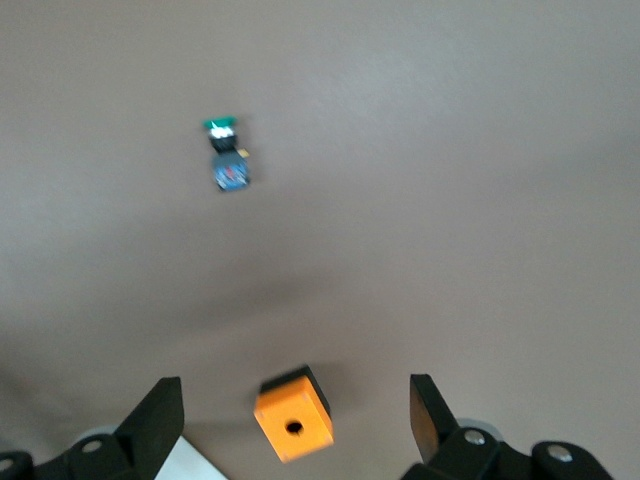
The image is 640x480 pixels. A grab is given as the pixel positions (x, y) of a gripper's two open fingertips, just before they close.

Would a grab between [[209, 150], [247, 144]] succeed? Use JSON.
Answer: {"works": true}

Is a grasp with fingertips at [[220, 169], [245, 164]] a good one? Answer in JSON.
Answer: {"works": false, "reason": "too_narrow"}

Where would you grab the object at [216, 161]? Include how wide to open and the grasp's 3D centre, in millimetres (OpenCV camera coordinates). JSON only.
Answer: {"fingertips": [[206, 157], [253, 148]], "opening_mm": 55, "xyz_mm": [-106, -101, 443]}

